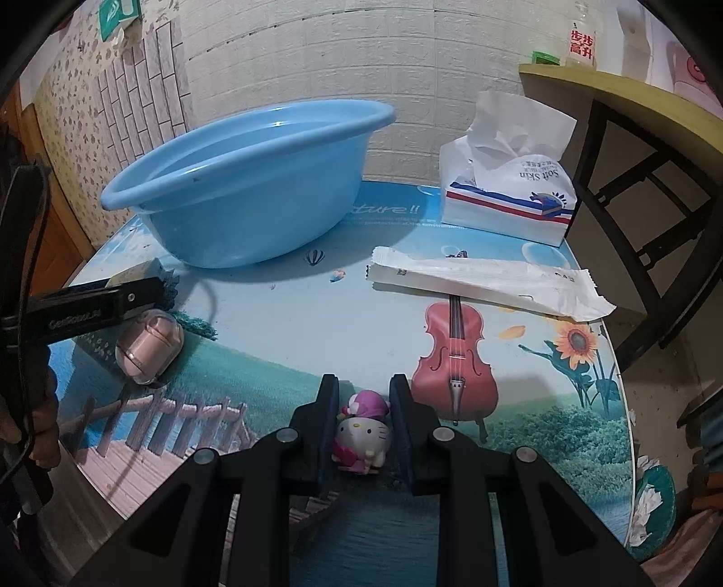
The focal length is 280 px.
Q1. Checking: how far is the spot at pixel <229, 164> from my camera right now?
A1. 99 mm

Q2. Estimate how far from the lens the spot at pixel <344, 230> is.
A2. 222 mm

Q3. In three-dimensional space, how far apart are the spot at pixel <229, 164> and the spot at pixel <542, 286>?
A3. 193 mm

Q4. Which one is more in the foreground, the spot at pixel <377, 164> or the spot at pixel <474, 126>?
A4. The spot at pixel <474, 126>

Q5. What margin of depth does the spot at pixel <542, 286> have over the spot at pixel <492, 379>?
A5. 25 mm

